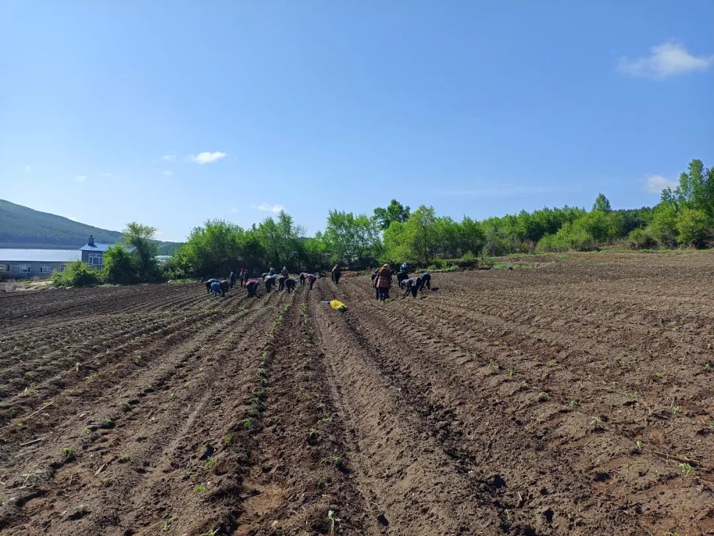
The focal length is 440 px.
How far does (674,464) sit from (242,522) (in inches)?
172

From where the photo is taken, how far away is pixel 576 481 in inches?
177

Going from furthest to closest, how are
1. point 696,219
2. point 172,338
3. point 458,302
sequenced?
1. point 696,219
2. point 458,302
3. point 172,338

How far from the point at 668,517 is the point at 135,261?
207 ft

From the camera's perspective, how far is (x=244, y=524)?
4.12 meters

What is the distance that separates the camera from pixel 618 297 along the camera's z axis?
1684cm

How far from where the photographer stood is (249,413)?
678cm

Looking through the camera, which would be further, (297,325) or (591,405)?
(297,325)

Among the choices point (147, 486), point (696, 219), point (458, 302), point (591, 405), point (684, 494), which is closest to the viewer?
point (684, 494)

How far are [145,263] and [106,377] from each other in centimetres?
5542

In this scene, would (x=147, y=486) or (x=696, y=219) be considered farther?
(x=696, y=219)

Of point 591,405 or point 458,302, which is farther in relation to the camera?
point 458,302

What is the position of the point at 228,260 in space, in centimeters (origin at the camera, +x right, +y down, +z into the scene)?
(-1928, -114, 6594)

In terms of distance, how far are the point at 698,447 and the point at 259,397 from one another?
611 cm

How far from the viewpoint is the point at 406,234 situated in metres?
58.7

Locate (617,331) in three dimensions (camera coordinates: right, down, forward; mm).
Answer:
(6059, 1486, 10242)

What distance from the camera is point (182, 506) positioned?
14.5ft

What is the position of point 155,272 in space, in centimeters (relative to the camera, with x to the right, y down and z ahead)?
(-2756, 68, 6000)

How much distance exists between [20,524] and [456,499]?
4.26 metres

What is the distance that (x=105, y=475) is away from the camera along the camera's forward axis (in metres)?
5.15

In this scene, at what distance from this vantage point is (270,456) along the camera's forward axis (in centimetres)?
556

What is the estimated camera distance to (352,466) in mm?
5191

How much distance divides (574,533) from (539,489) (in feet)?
2.10
